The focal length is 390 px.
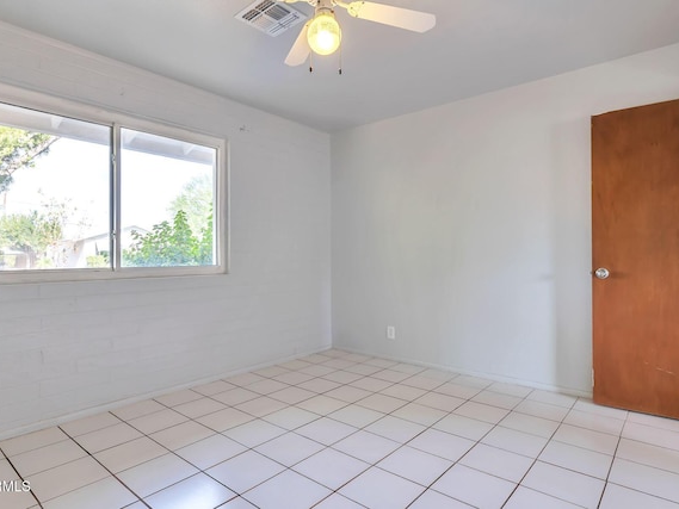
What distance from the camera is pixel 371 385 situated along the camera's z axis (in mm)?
3480

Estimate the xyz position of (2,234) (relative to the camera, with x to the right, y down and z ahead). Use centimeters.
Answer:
(-217, -13, 244)

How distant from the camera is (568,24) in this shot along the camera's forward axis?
253cm

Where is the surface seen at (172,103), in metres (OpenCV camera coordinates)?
(-1.42, -1.29, 3.25)

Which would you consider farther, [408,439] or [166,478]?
[408,439]

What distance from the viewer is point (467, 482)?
79.2 inches

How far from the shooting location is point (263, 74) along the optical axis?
123 inches

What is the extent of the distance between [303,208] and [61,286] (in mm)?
2516

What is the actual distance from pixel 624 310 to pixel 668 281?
33cm

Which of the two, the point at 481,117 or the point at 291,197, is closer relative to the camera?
the point at 481,117

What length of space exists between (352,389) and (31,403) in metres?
2.32

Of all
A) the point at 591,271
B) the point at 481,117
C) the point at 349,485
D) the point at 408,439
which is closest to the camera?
the point at 349,485

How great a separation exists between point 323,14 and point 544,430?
2791 millimetres

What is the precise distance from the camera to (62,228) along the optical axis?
2.70 meters

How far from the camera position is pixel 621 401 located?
293 centimetres

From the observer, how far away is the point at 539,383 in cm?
338

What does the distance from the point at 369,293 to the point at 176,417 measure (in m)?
2.42

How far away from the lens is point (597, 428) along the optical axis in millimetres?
2628

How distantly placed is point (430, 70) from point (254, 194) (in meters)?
1.98

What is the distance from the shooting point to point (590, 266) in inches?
123

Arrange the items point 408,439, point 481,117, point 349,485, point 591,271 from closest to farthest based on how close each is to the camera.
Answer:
1. point 349,485
2. point 408,439
3. point 591,271
4. point 481,117

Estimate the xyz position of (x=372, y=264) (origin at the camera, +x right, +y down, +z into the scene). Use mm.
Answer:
(377, 109, 4445)

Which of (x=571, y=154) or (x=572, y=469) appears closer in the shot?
(x=572, y=469)
